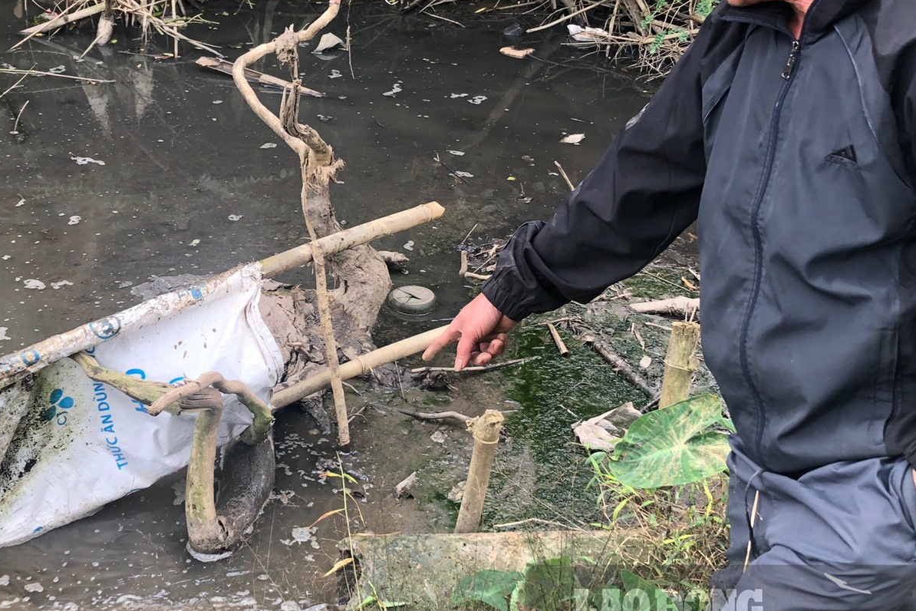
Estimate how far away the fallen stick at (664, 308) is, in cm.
443.0
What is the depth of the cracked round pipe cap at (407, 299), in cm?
446.1
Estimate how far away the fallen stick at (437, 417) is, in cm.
381.1
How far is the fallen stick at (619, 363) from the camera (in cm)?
407.0
